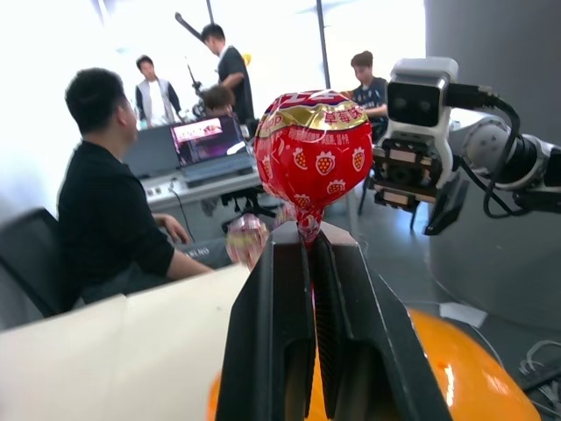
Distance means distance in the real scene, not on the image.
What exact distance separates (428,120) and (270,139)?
237mm

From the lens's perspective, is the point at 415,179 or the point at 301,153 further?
the point at 415,179

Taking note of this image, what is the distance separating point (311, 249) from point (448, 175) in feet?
0.810

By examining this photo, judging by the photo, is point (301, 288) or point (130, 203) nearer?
point (301, 288)

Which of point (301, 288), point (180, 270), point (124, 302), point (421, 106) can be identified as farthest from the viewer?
point (180, 270)

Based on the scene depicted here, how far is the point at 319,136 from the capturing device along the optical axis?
73 millimetres

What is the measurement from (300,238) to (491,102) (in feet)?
0.784

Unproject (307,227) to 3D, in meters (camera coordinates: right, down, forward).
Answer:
(0.006, 0.004, 0.081)

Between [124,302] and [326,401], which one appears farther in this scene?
[124,302]

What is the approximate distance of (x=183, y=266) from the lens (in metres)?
0.960

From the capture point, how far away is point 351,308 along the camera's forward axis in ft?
0.205

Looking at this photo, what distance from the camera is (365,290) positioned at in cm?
6.6

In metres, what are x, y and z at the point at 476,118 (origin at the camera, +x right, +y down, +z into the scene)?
(0.185, -0.087, 0.322)

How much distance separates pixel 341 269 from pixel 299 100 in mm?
39

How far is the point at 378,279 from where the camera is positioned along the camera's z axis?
6.9cm

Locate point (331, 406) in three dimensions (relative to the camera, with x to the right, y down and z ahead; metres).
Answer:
(0.010, 0.039, 0.068)

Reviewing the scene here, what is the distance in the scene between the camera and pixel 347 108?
0.078 m

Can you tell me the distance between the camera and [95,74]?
38.15 inches

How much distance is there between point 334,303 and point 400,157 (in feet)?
0.823

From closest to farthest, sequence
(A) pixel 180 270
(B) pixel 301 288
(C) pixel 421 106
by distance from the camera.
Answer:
(B) pixel 301 288
(C) pixel 421 106
(A) pixel 180 270

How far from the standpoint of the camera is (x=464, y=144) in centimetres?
32.3

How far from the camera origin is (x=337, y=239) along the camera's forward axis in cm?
8.1

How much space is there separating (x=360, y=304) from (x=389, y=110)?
26.0cm
